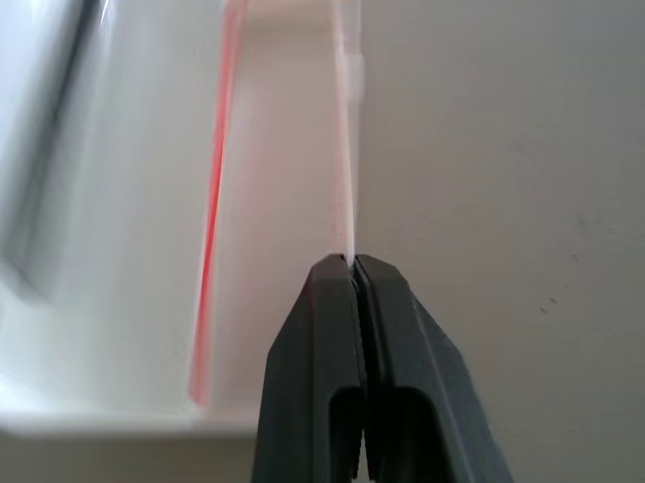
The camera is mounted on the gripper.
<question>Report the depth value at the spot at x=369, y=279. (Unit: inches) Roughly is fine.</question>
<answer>~3 inches</answer>
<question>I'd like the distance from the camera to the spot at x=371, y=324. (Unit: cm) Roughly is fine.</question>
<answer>~7 centimeters</answer>
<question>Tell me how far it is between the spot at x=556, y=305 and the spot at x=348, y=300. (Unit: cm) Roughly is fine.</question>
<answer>~7 centimeters</answer>
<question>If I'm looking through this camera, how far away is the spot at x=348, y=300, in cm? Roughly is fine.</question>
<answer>~7 centimeters</answer>
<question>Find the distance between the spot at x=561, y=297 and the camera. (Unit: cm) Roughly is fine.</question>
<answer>~11 centimeters</answer>
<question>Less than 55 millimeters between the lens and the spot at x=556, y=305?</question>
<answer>No</answer>
